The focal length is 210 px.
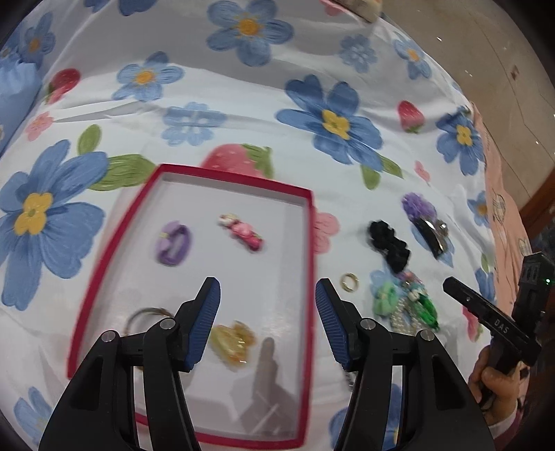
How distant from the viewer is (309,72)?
0.384 meters

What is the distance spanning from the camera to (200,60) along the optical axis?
319 mm

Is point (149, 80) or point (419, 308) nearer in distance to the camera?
point (419, 308)

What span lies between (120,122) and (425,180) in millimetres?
754

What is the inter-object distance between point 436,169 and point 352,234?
510 millimetres

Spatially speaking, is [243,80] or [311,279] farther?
[243,80]

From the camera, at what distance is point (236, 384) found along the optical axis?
15.3 centimetres

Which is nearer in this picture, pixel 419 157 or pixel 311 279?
pixel 311 279

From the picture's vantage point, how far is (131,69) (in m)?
0.282

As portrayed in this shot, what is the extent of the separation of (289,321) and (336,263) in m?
0.100

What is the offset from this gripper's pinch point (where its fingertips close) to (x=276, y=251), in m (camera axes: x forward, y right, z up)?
(0.115, 0.011, 0.008)

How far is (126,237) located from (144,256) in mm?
33

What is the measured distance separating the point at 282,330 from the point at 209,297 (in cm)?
12.5

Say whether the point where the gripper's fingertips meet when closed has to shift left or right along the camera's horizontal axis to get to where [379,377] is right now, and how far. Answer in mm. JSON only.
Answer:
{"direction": "right", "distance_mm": 35}

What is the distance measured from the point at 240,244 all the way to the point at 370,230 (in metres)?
0.187

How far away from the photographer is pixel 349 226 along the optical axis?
296 mm

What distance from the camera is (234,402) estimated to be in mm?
141

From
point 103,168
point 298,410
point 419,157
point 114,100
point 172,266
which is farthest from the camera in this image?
point 419,157

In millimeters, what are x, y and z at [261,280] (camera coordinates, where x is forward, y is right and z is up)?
(222, -7, -54)

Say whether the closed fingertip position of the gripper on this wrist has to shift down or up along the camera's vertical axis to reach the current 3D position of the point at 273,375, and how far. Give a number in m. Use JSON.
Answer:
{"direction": "down", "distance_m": 0.101}

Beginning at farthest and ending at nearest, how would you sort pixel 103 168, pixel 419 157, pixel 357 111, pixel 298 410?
pixel 419 157 → pixel 357 111 → pixel 103 168 → pixel 298 410

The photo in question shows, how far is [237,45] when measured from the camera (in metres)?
0.309

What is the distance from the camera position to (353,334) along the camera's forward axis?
7.0 cm

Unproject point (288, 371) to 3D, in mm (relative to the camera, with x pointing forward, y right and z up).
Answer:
(168, 19, -134)

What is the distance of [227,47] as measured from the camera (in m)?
0.307

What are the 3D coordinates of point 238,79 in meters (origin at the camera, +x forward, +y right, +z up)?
(0.368, -0.061, 0.312)

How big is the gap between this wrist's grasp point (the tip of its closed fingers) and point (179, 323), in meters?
0.067
